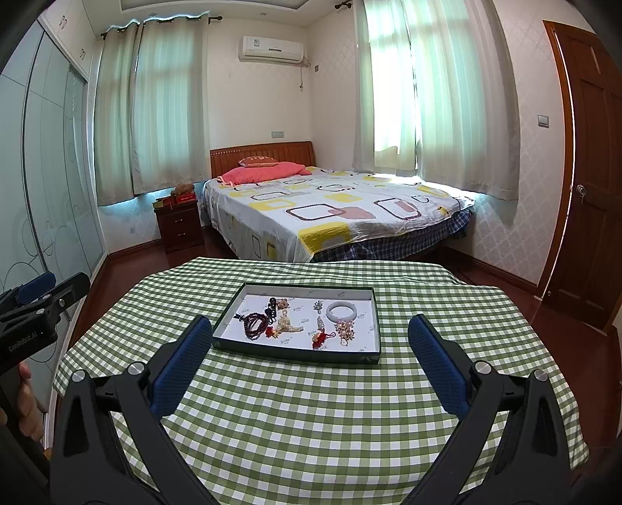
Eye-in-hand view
what depth is the red tassel charm @ 319,338 at
Give it in meters. Number only.
Answer: 0.47
Can you tell me whether the nightstand @ 179,225 or the green checked tablecloth @ 311,419 is closer to the camera?
Answer: green checked tablecloth
Who's closer to the camera, the bed @ 329,210 or the shallow dark green tray @ 295,356?
Answer: shallow dark green tray
Give the depth of the spot at 229,127 relative to the camera. Give it in meters. Number only.
Answer: 2.46
